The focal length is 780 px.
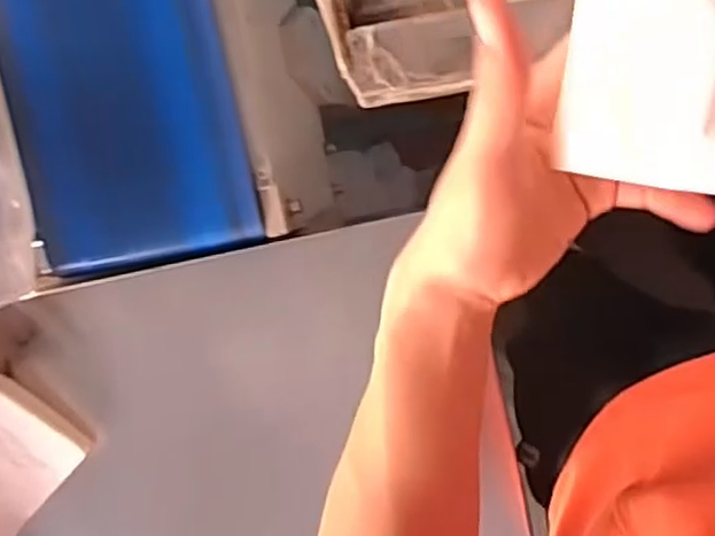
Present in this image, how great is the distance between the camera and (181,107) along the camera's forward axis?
1.596 feet

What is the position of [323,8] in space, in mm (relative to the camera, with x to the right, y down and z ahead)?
(-16, -130, 382)

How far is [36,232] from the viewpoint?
51.7cm

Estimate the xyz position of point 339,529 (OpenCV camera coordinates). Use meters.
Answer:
(-0.007, 0.123, 0.382)

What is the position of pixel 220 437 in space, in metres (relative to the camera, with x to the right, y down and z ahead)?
(-0.134, 0.168, 0.812)

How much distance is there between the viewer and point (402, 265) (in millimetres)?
327

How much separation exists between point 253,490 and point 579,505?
44.9cm

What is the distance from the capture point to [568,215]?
327mm

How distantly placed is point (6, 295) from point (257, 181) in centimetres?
16.9

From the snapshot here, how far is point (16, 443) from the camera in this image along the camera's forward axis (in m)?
0.521

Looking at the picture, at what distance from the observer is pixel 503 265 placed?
0.306 metres

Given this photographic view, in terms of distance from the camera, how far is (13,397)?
0.515 m

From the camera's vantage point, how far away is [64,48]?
1.586 feet

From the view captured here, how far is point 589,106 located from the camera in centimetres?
26.4
